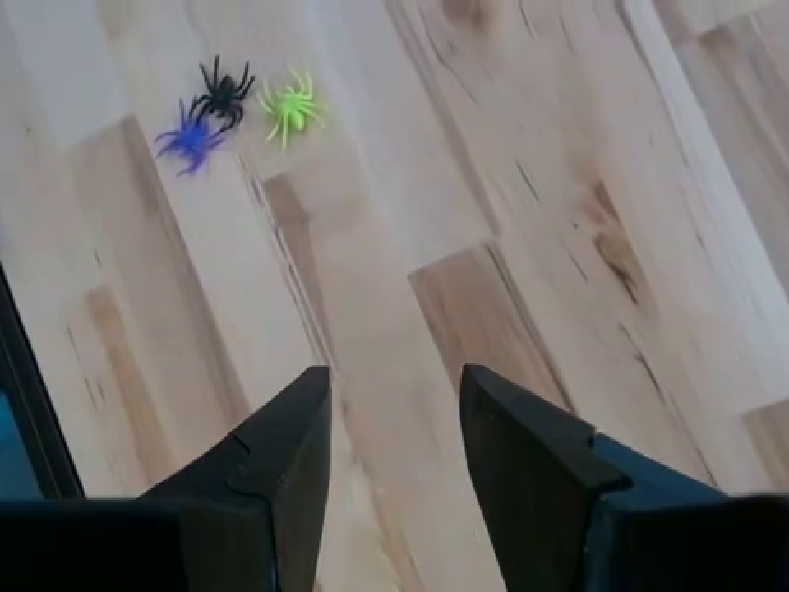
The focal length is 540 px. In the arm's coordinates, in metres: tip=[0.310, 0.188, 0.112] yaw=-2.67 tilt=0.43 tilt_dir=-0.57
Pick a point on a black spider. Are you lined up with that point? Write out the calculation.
Black spider: pixel (222, 97)
Spot straight below the gripper: (440, 342)
Error right in the picture: about -0.098 m
Error up in the picture: about 0.109 m
Picture right, in the arm's axes = (cos(yaw), sin(yaw)) = (cos(-2.67), sin(-2.67)) = (-0.891, -0.454)
Picture up, in the arm's axes = (-sin(yaw), cos(yaw)) = (0.454, -0.891)
Move = error right * picture right + error up * picture up = -0.098 * (-0.891, -0.454) + 0.109 * (0.454, -0.891) = (0.137, -0.053) m
New position = tip + move = (0.310, 0.188) + (0.137, -0.053) = (0.447, 0.135) m
Length of the move = sqrt(0.137^2 + (-0.053)^2) = 0.147 m
Lined up (within 0.02 m)? 0.147 >= 0.02, so no
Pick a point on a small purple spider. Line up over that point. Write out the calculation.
Small purple spider: pixel (194, 140)
Spot straight below the gripper: (440, 342)
Error right in the picture: about -0.112 m
Error up in the picture: about 0.091 m
Picture right, in the arm's axes = (cos(yaw), sin(yaw)) = (cos(-2.67), sin(-2.67)) = (-0.891, -0.454)
Picture up, in the arm's axes = (-sin(yaw), cos(yaw)) = (0.454, -0.891)
Move = error right * picture right + error up * picture up = -0.112 * (-0.891, -0.454) + 0.091 * (0.454, -0.891) = (0.141, -0.030) m
New position = tip + move = (0.310, 0.188) + (0.141, -0.030) = (0.451, 0.158) m
Length of the move = sqrt(0.141^2 + (-0.030)^2) = 0.144 m
Lined up already (within 0.02 m)? 0.144 >= 0.02, so no
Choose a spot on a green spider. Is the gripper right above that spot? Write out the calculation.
Green spider: pixel (293, 107)
Spot straight below the gripper: (440, 342)
Error right in the picture: about -0.064 m
Error up in the picture: about 0.102 m
Picture right, in the arm's axes = (cos(yaw), sin(yaw)) = (cos(-2.67), sin(-2.67)) = (-0.891, -0.454)
Picture up, in the arm's axes = (-sin(yaw), cos(yaw)) = (0.454, -0.891)
Move = error right * picture right + error up * picture up = -0.064 * (-0.891, -0.454) + 0.102 * (0.454, -0.891) = (0.103, -0.062) m
New position = tip + move = (0.310, 0.188) + (0.103, -0.062) = (0.413, 0.126) m
Length of the move = sqrt(0.103^2 + (-0.062)^2) = 0.120 m
Lined up (within 0.02 m)? 0.120 >= 0.02, so no
